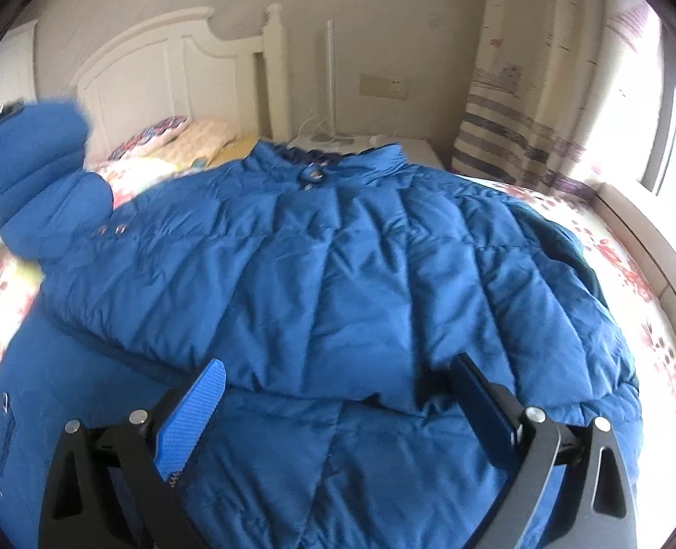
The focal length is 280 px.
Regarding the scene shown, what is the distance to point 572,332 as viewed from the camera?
114mm

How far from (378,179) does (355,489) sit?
0.27 m

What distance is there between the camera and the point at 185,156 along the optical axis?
75.1 centimetres

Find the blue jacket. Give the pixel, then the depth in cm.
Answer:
(339, 273), 15.1 cm

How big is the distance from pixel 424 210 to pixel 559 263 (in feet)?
0.37

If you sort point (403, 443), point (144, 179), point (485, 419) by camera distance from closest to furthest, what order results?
1. point (485, 419)
2. point (403, 443)
3. point (144, 179)

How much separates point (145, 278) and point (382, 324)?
15.5 cm

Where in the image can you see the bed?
(626,255)

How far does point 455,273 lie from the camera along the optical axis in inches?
6.19

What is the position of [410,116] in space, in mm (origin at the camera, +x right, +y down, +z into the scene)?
(276, -613, 923)

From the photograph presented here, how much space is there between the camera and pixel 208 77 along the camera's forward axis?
822mm

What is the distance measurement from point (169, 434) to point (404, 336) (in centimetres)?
10.8

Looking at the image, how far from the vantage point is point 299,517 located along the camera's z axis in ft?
0.25

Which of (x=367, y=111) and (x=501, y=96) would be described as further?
(x=367, y=111)

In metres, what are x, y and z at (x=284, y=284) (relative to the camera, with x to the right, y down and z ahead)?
(-0.028, 0.005, 0.143)

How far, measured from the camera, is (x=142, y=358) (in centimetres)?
12.7

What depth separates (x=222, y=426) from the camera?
0.11m

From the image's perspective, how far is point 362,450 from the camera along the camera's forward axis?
0.10 meters

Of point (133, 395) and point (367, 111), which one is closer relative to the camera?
point (133, 395)
